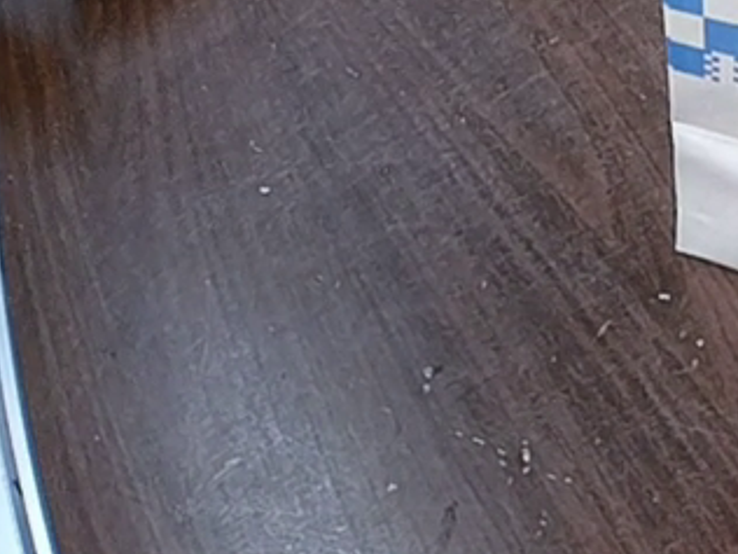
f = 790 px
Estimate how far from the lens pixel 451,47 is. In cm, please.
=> 35.3 centimetres.
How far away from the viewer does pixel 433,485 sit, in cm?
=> 27.2 centimetres.
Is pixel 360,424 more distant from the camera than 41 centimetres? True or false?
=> False.
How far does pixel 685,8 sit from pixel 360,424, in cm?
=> 18.7 centimetres.
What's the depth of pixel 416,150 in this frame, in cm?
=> 33.5 centimetres.
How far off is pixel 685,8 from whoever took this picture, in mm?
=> 170 millimetres.
